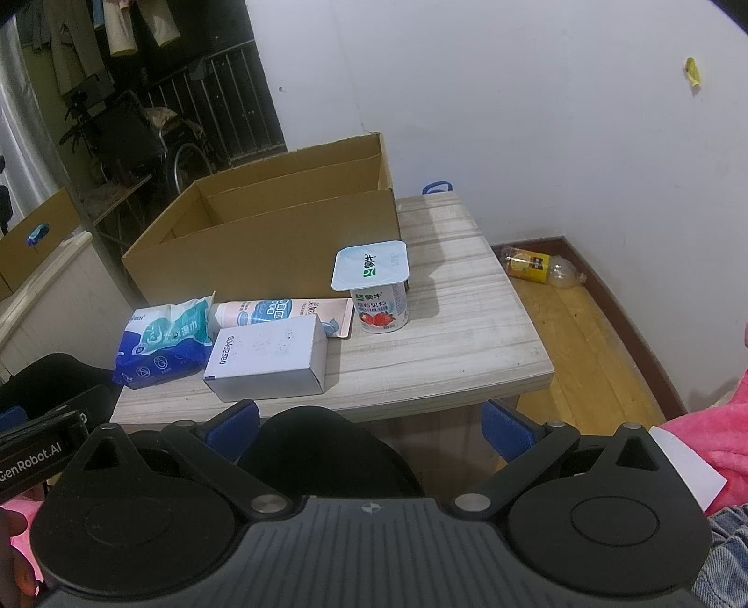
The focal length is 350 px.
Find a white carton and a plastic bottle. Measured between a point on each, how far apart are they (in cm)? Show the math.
White carton: at (271, 358), depth ≈ 26.8 cm
Plastic bottle: at (543, 267), depth ≈ 94.1 cm
Gap across the image ≈ 61.7 cm
Depth gap = 94.1 - 26.8 = 67.3 cm
Distance = √(gap across the image² + depth gap²) = √(61.7² + 67.3²) = 91.3 cm
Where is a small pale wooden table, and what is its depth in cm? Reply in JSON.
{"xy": [468, 300], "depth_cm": 32.8}
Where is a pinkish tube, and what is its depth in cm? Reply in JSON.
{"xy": [285, 311], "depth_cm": 32.7}
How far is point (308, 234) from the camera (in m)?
0.30
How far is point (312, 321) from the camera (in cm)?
29.0
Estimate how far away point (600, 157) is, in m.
0.77
